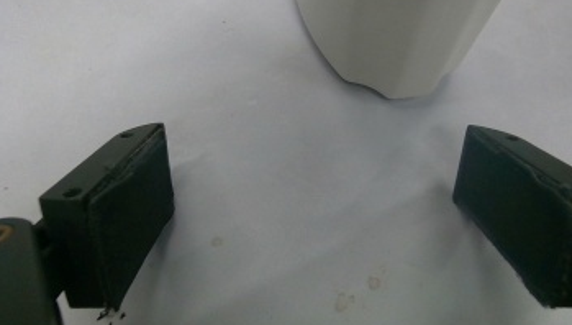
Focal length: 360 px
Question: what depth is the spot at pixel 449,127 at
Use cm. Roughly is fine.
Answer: 11 cm.

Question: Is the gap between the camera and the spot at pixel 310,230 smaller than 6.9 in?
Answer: Yes.

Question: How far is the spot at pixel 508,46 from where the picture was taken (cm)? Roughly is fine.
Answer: 13 cm.

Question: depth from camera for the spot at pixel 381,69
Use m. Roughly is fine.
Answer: 0.10 m.

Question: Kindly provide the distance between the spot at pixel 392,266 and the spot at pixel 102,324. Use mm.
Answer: 76 mm.

